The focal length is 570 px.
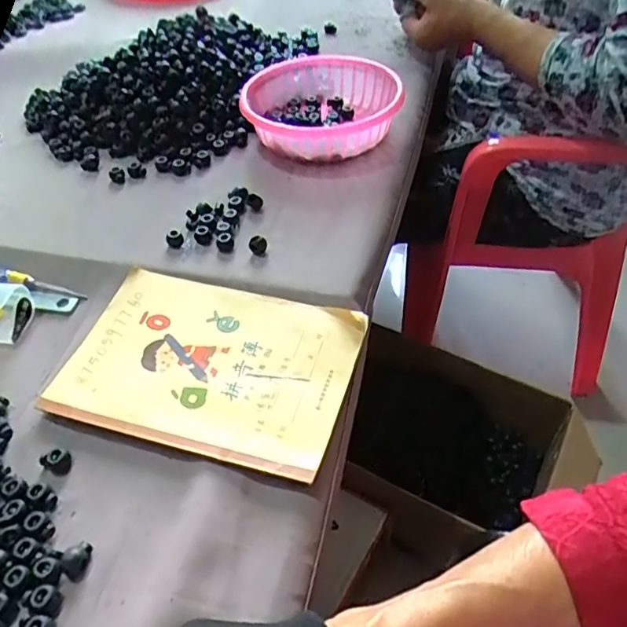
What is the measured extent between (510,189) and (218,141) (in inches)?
14.62

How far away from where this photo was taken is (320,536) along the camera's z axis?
35.2 centimetres

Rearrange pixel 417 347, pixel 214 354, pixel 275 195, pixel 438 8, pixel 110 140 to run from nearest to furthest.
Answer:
pixel 214 354 < pixel 275 195 < pixel 110 140 < pixel 438 8 < pixel 417 347

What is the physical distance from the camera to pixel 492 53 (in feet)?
2.436

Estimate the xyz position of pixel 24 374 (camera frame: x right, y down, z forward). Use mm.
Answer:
(-228, 48, 453)

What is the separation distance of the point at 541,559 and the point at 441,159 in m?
0.589

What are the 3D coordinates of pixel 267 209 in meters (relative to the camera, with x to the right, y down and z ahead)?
(-0.044, -0.099, 0.546)

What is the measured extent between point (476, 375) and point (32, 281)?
0.616 metres

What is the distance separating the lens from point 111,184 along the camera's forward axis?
60.1 cm

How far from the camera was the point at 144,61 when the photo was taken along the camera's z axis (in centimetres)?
65.9

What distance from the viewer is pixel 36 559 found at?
33.9cm

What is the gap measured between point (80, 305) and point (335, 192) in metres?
0.258

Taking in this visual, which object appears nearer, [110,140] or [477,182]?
[110,140]

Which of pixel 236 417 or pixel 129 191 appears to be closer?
pixel 236 417

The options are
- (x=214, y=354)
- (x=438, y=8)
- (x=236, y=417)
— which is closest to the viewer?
(x=236, y=417)

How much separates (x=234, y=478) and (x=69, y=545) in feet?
0.349

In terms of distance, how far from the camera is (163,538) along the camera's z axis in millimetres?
349

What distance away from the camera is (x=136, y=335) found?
455 millimetres

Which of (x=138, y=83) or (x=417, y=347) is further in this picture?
(x=417, y=347)

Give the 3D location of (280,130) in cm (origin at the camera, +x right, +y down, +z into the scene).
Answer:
(-3.3, -18.2, 57.1)

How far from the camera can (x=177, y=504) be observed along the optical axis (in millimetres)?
363

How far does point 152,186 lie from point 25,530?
0.358m

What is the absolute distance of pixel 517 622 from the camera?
10.99 inches
